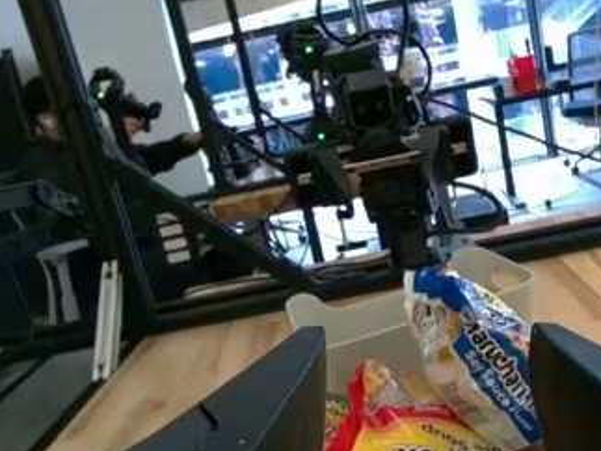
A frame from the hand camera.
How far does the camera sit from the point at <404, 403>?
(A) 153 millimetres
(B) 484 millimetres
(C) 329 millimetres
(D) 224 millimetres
(C) 329 millimetres
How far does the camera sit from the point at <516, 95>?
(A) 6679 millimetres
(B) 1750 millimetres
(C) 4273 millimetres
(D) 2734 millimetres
(C) 4273 millimetres
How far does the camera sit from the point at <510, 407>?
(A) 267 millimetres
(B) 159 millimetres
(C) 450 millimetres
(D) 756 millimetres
(A) 267 millimetres
